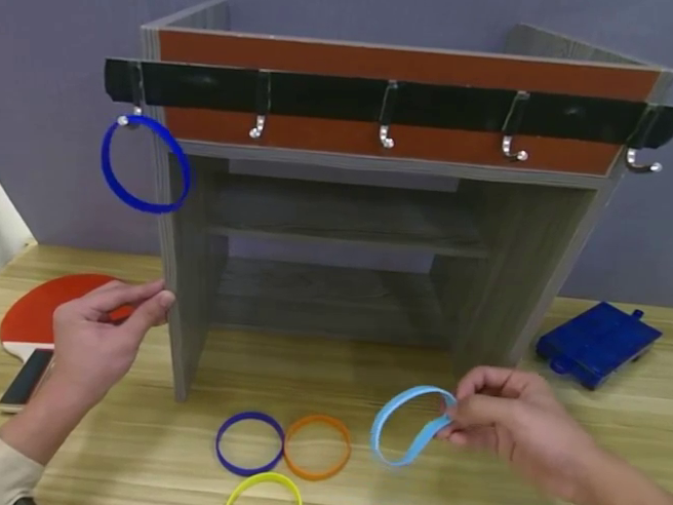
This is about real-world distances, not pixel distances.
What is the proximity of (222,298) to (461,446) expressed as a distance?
35.6cm

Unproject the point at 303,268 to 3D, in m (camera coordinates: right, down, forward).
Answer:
(-0.049, 0.026, 0.696)

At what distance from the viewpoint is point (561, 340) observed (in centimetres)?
61.8

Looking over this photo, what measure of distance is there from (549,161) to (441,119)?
0.078 metres

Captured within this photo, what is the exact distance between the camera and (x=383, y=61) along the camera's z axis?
0.287m

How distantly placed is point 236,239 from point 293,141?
0.422m

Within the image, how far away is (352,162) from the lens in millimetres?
341

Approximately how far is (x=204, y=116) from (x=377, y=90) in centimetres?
11.3

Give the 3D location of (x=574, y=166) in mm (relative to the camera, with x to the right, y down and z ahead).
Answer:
(158, -65, 336)

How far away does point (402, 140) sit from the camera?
32.4cm

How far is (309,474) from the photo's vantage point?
17.78 inches

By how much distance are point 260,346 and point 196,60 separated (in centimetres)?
39.1

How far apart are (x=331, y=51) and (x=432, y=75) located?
64 mm

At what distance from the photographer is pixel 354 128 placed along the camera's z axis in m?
0.313

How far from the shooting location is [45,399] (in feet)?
1.119

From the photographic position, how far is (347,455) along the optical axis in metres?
0.475

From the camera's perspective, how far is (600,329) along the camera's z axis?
643mm

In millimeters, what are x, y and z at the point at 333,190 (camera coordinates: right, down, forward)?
(-4, -88, 609)
